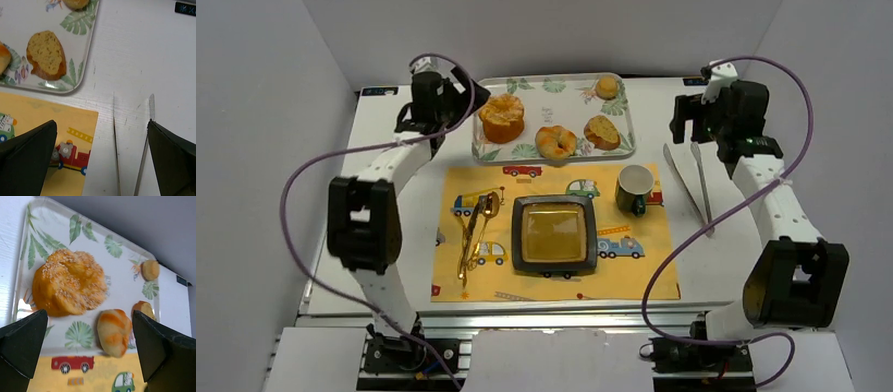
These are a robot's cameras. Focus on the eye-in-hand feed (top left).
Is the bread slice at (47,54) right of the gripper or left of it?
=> left
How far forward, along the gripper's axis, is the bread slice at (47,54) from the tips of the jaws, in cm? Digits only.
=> 22.5
